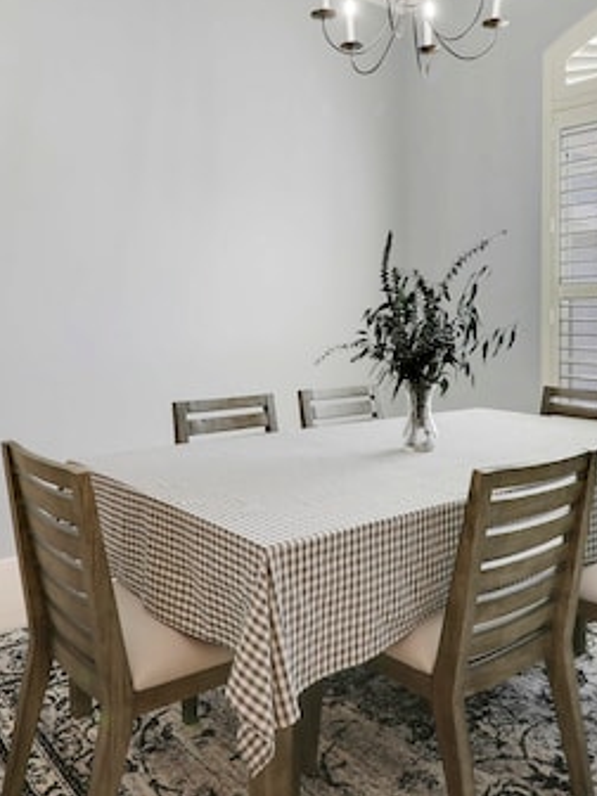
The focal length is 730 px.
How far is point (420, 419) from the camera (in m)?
2.311
